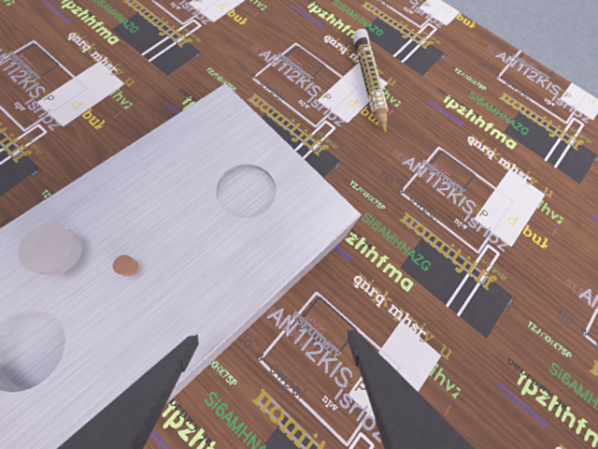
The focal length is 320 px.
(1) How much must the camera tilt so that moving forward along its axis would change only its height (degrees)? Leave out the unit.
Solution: 20
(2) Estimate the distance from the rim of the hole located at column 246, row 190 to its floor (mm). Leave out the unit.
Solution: 4
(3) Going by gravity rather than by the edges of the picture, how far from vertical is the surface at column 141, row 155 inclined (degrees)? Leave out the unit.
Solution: 90
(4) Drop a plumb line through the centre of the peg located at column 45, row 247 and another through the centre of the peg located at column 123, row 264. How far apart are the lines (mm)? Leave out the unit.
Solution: 41
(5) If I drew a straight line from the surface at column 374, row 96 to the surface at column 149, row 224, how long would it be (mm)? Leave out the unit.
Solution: 206
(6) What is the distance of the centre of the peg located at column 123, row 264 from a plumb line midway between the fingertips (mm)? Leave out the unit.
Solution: 89
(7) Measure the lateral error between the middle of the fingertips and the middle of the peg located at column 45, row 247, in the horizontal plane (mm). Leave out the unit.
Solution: 129
